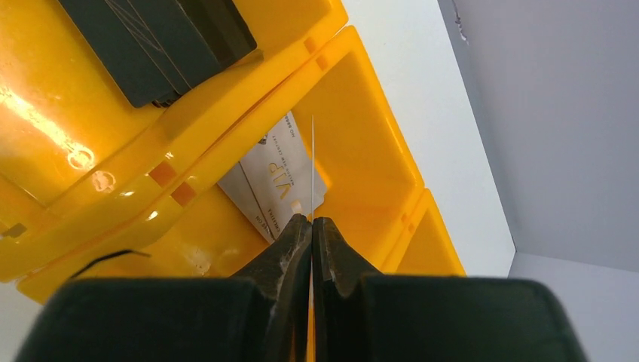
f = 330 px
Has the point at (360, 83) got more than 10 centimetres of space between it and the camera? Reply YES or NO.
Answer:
YES
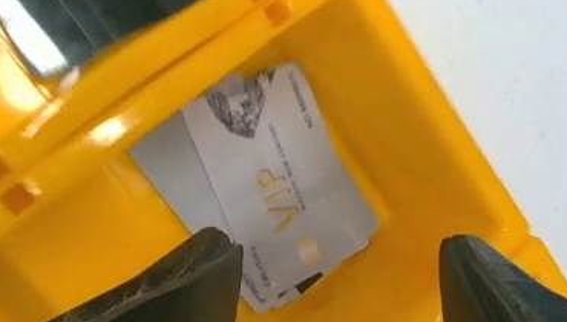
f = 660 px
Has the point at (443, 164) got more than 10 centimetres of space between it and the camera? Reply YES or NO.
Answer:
YES
